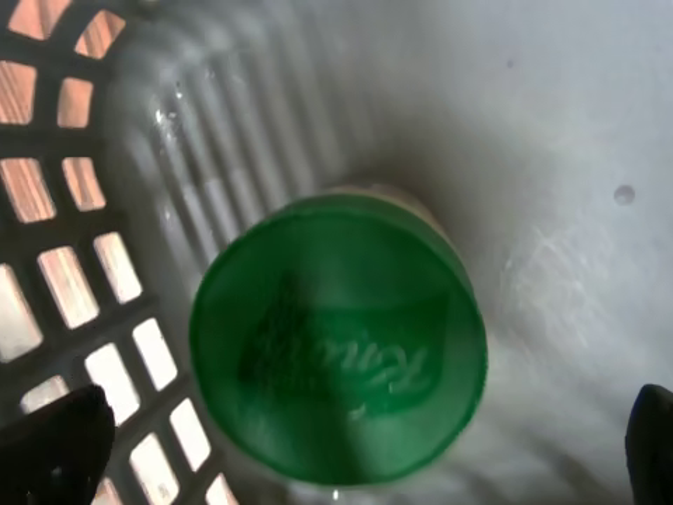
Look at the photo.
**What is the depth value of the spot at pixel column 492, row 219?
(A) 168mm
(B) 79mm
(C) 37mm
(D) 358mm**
(A)

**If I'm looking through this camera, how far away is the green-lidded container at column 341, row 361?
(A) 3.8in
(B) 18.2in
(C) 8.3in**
(A)

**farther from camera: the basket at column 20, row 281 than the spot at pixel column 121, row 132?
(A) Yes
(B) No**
(B)

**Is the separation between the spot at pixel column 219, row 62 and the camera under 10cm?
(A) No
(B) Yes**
(A)

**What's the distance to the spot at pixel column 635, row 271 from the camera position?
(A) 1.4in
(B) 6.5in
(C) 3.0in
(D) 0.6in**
(B)

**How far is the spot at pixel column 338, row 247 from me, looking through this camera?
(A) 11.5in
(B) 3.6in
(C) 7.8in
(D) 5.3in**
(B)

